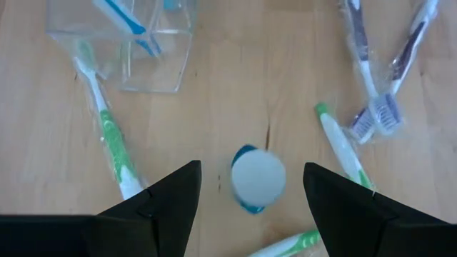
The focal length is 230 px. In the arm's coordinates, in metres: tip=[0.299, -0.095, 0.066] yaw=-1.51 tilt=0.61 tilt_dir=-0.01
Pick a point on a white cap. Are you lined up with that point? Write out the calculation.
White cap: at (258, 178)
Spot straight below the gripper: (252, 171)
Error right in the image ~ 0.001 m
Error up in the image ~ -0.005 m
Image right, in the arm's axes = (cos(yaw), sin(yaw)) = (cos(-1.51), sin(-1.51)) = (0.061, -0.998)
Image up, in the arm's axes = (-sin(yaw), cos(yaw)) = (0.998, 0.061)
Move = error right * image right + error up * image up = 0.001 * (0.061, -0.998) + (-0.005) * (0.998, 0.061) = (-0.005, -0.001) m
Target = tip + move = (0.299, -0.095) + (-0.005, -0.001) = (0.294, -0.096) m
Length of the move = sqrt((-0.005)**2 + (-0.001)**2) = 0.005 m
Lined up (within 0.02 m)? 0.005 < 0.02, so yes
